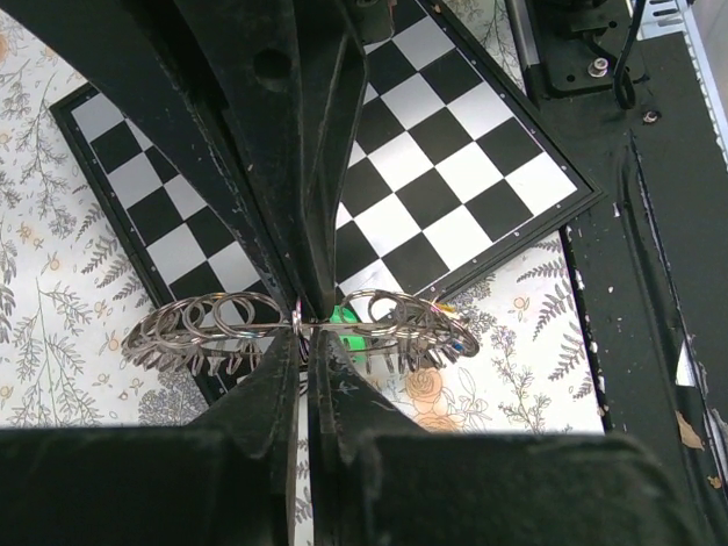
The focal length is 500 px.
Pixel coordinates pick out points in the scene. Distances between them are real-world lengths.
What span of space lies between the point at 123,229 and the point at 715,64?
470mm

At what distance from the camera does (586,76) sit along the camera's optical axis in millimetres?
398

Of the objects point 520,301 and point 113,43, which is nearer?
point 113,43

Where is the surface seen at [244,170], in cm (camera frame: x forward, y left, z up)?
(11.0, 2.7, 2.3)

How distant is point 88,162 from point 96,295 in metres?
0.109

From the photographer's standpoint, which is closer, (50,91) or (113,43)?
(113,43)

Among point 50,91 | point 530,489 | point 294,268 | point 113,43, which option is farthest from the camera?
point 50,91

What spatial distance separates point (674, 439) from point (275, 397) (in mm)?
351

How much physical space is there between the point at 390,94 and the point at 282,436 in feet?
1.166

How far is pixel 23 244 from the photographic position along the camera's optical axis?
395 millimetres

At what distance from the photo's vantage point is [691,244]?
37.2 cm

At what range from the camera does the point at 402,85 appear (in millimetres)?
389

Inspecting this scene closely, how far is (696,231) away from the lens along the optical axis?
0.374m

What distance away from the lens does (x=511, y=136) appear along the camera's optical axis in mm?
377

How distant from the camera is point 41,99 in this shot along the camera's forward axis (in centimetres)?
42.5

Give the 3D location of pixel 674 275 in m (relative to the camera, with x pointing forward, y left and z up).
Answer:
(0.368, -0.216, -0.002)

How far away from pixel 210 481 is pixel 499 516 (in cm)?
1.9

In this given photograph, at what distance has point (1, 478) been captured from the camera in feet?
0.095

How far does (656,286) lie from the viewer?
1.209 feet

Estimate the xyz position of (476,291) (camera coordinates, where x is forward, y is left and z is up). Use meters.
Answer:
(0.374, -0.081, -0.013)

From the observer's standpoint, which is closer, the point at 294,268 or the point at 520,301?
the point at 294,268

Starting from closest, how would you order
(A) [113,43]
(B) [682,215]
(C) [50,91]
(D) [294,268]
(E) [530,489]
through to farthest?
1. (E) [530,489]
2. (A) [113,43]
3. (D) [294,268]
4. (B) [682,215]
5. (C) [50,91]

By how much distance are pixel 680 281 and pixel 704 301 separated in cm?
1.9
